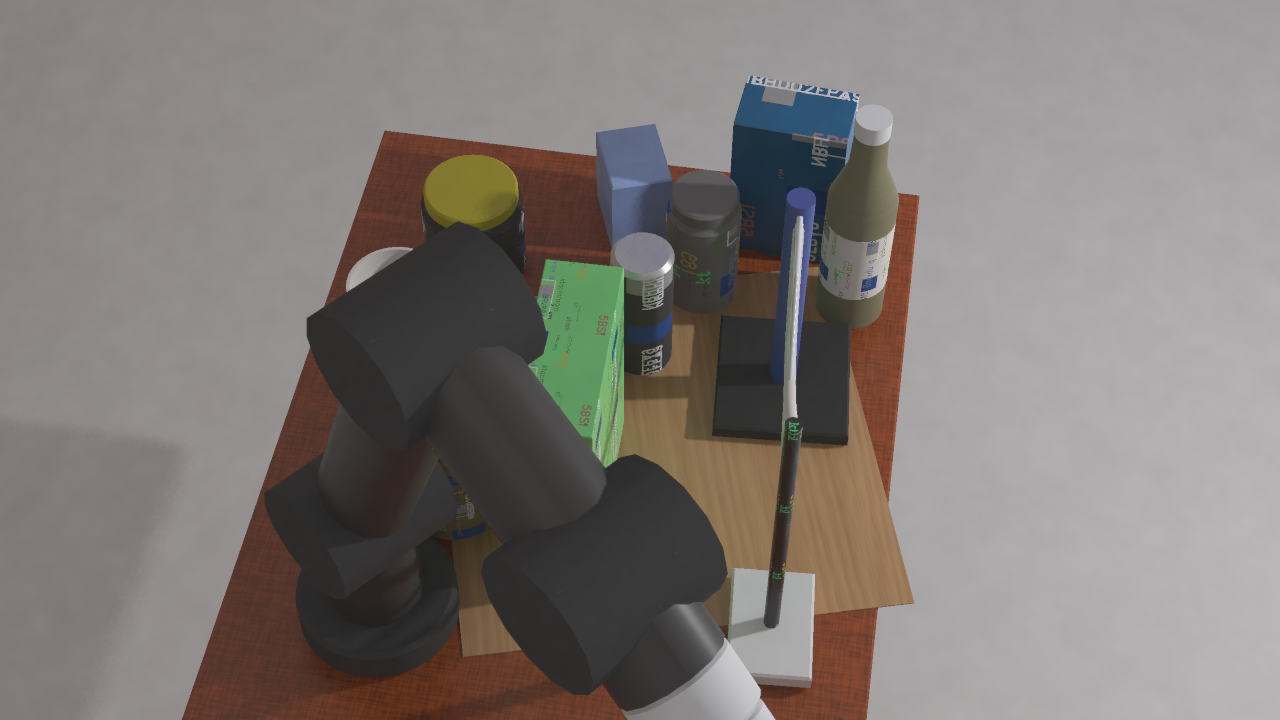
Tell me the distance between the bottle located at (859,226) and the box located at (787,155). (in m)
0.10 m
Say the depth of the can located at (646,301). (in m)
1.62 m
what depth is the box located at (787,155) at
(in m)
1.69 m
